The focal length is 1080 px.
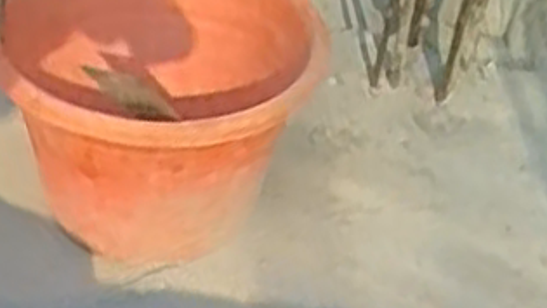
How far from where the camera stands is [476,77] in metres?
0.990

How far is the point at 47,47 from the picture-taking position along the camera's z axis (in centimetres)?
81.7

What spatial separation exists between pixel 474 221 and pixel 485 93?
0.166 m

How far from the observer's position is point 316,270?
2.621ft

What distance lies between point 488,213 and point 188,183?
273 millimetres

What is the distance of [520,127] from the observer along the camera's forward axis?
3.132 feet

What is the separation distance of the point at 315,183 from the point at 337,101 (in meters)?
0.120

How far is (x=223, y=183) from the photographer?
2.409 feet

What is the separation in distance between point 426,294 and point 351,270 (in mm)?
56

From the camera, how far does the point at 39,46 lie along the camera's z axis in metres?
0.808

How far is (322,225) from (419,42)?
245 mm

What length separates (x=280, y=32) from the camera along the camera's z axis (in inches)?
31.64

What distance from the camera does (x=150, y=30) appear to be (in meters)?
0.852

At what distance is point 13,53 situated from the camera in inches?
30.86

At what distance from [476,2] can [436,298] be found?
0.905ft

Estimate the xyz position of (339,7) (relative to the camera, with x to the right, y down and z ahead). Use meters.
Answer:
(0.065, -0.147, 1.130)

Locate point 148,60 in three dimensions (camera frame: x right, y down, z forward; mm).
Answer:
(-100, -75, 868)

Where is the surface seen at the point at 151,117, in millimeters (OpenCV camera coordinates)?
(-74, -22, 659)
